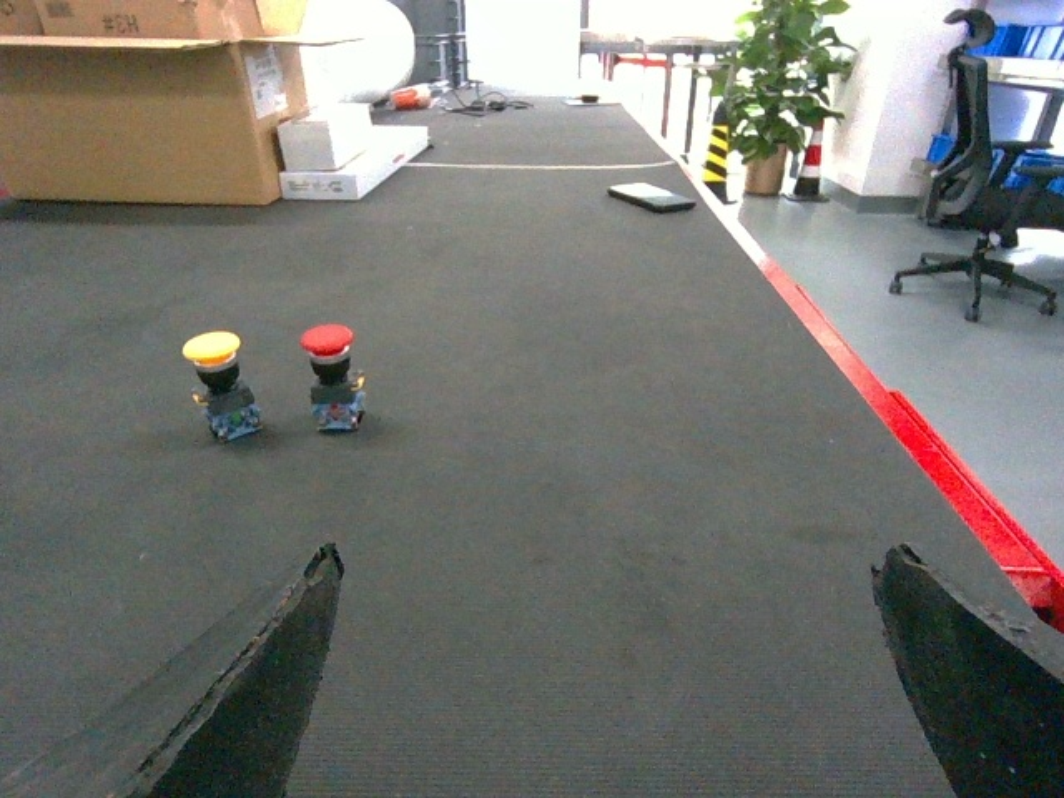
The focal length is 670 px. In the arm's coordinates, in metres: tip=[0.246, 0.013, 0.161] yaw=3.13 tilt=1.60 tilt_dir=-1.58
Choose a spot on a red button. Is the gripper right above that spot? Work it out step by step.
Red button: pixel (326, 339)
Going straight down, the gripper lands: below the picture
Gap right in the picture ≈ -0.172 m
Gap up in the picture ≈ 0.377 m
Picture right, in the arm's axes = (cos(yaw), sin(yaw)) = (cos(3.13), sin(3.13)) = (-1.000, 0.012)
Picture up, in the arm's axes = (-sin(yaw), cos(yaw)) = (-0.012, -1.000)
Move = gap right × picture right + gap up × picture up = -0.172 × (-1.000, 0.012) + 0.377 × (-0.012, -1.000) = (0.167, -0.379) m
New position = tip + move = (0.246, 0.013) + (0.167, -0.379) = (0.413, -0.366) m
Distance to move = √(0.167² + (-0.379)²) = 0.414 m
Lined up (within 0.02 m)? 0.414 ≥ 0.02, so no
